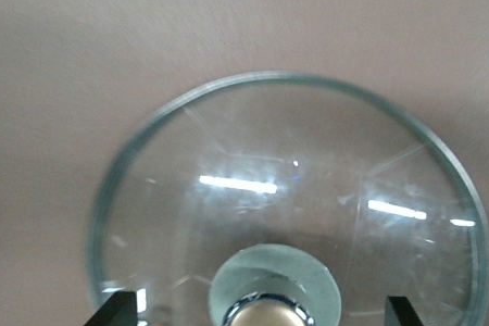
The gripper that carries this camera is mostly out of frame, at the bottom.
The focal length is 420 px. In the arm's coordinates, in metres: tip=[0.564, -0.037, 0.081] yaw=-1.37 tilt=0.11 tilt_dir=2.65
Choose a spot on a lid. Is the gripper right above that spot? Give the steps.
Lid: at (264, 176)
Spot straight below the gripper: (270, 279)
Gap right in the picture ≈ -0.008 m
Gap up in the picture ≈ 0.038 m
Picture right, in the arm's axes = (cos(yaw), sin(yaw)) = (cos(-1.37), sin(-1.37)) = (0.199, -0.980)
Picture up, in the arm's axes = (-sin(yaw), cos(yaw)) = (0.980, 0.199)
Move = gap right × picture right + gap up × picture up = -0.008 × (0.199, -0.980) + 0.038 × (0.980, 0.199) = (0.036, 0.015) m
New position = tip + move = (0.564, -0.037) + (0.036, 0.015) = (0.600, -0.022) m
Length of the move = √(0.036² + 0.015²) = 0.039 m
Lined up (within 0.02 m)? 0.039 ≥ 0.02, so no
